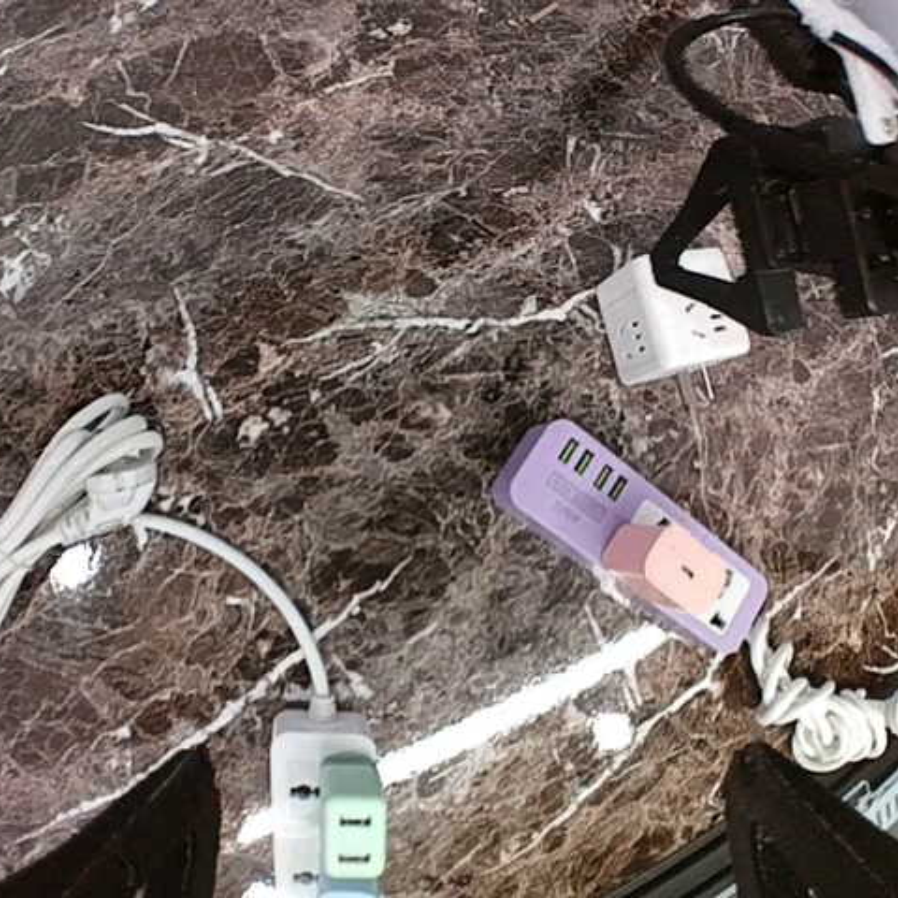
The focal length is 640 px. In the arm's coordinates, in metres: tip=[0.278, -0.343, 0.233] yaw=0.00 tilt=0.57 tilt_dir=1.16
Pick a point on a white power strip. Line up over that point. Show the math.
White power strip: pixel (304, 739)
Going straight down, the gripper lands at: (365, 607)
Offset right in the image ≈ -0.033 m
Offset up in the image ≈ -0.057 m
Image right, in the arm's axes = (cos(yaw), sin(yaw)) = (cos(0.00), sin(0.00)) = (1.000, 0.000)
Image up, in the arm's axes = (-sin(yaw), cos(yaw)) = (0.000, 1.000)
Move = offset right × image right + offset up × image up = -0.033 × (1.000, 0.000) + (-0.057) × (0.000, 1.000) = (-0.033, -0.057) m
Target = tip + move = (0.278, -0.343) + (-0.033, -0.057) = (0.245, -0.400) m
Length of the move = √((-0.033)² + (-0.057)²) = 0.066 m
Lined up before moving (within 0.02 m)? 0.066 ≥ 0.02, so no
